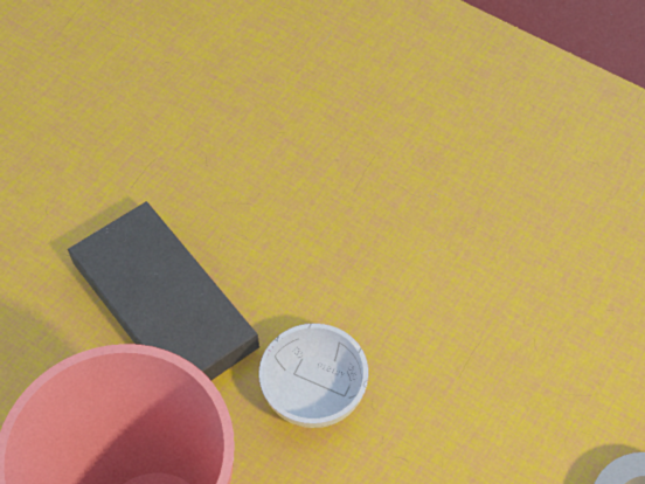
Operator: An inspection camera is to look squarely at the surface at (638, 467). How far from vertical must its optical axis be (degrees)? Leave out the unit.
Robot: 0
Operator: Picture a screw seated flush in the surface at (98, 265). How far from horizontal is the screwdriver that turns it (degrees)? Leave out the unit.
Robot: 90
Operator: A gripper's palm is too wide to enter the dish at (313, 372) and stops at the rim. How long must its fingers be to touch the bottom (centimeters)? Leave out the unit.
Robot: 2
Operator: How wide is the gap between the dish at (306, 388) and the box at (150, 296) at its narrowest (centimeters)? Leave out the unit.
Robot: 1
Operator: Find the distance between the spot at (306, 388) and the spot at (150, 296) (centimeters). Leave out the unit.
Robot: 9
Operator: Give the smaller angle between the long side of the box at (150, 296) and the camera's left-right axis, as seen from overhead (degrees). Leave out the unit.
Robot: 52
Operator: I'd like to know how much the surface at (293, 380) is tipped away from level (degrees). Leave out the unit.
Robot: 0
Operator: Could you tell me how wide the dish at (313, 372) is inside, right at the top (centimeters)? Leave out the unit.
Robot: 5
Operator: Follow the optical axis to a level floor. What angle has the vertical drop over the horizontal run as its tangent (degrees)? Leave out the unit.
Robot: 59
